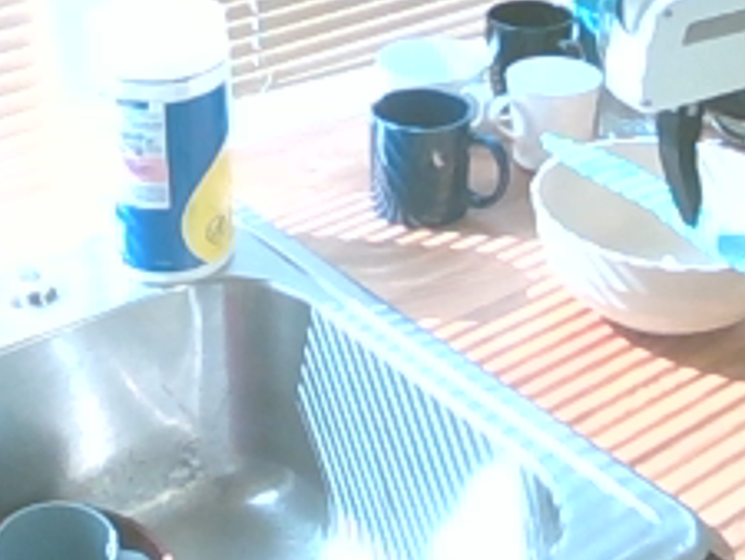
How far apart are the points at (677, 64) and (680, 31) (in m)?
0.020
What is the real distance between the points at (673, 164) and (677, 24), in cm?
10.6
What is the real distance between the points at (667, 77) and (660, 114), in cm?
4.7
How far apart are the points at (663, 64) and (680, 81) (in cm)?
1.8
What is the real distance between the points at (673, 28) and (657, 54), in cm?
1.8
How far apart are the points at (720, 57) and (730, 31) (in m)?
0.017
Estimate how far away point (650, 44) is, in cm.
75.6
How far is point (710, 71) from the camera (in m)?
0.778
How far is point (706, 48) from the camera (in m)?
0.771
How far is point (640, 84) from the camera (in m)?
0.765
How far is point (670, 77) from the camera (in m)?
0.770
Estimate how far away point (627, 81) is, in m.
0.768
